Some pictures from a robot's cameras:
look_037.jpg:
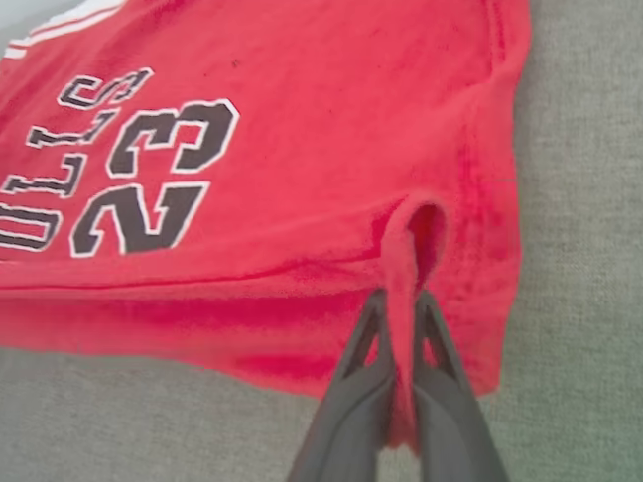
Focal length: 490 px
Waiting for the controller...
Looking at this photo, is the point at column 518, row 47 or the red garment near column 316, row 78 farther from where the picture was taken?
The red garment near column 316, row 78.
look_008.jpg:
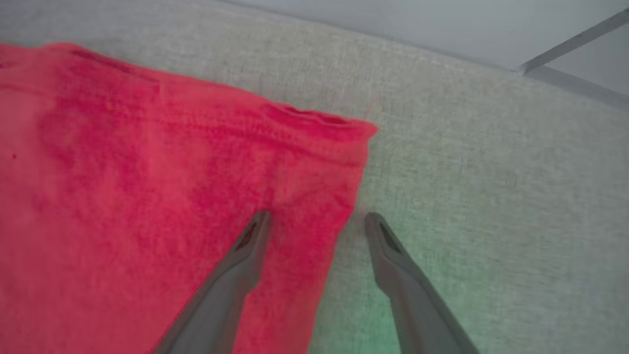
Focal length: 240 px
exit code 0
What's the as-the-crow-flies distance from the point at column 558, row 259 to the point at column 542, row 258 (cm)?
~1.0 centimeters.
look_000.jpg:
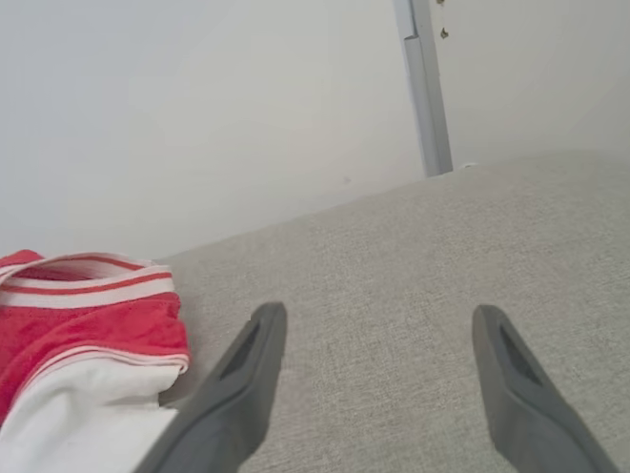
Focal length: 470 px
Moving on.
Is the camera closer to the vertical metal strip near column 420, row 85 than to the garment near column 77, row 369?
No.
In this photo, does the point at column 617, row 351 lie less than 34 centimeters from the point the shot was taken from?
Yes.
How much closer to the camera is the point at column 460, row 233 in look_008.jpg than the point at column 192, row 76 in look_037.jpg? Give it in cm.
15.5 centimeters.
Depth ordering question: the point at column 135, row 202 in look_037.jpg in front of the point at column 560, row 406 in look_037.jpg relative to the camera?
No.
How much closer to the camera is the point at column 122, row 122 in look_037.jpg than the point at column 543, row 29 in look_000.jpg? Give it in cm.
28.4 centimeters.
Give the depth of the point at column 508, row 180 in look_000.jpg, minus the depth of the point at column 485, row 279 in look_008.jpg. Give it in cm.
25.4 centimeters.
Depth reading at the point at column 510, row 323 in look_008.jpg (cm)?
~11.7 centimeters.
